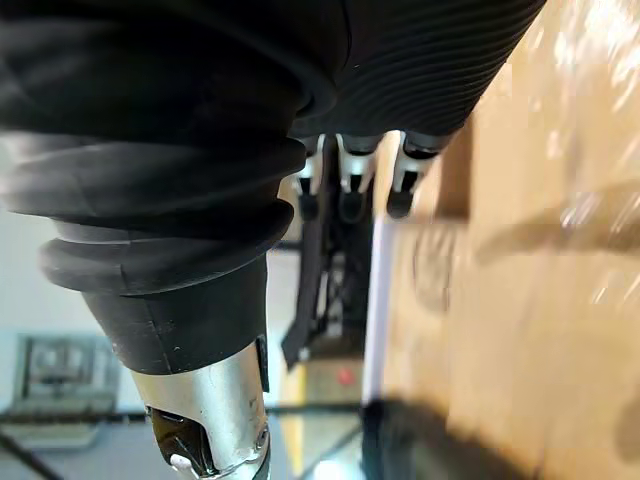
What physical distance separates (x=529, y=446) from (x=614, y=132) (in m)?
0.16

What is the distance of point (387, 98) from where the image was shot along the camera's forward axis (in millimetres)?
76

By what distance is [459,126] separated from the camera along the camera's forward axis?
9.8cm

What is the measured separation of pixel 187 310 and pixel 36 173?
3.4 centimetres

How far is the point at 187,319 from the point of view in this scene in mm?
62

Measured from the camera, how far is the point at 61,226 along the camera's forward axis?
0.173 feet

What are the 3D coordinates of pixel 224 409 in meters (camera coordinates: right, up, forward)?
(-0.021, -0.038, 0.073)

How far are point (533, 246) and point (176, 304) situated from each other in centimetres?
17.3

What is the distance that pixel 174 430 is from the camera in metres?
0.07

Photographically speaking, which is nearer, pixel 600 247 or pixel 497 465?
pixel 600 247

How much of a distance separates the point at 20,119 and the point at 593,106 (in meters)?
0.19

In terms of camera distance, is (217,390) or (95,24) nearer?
(95,24)

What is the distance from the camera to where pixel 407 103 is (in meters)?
0.08

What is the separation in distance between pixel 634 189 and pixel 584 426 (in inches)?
4.09

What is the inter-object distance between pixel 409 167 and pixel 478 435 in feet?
0.57

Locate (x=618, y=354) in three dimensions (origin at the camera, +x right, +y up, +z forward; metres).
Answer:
(0.125, -0.041, 0.120)

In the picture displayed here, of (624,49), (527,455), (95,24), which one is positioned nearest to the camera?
(95,24)

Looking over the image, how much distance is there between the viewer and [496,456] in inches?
6.99

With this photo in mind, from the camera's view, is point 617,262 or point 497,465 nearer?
point 617,262

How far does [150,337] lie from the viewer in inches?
2.43

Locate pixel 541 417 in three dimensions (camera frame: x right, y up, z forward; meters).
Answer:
(0.117, -0.084, 0.152)

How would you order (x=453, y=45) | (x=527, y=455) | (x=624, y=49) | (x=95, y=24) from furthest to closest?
1. (x=527, y=455)
2. (x=624, y=49)
3. (x=453, y=45)
4. (x=95, y=24)

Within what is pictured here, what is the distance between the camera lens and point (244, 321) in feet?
0.23
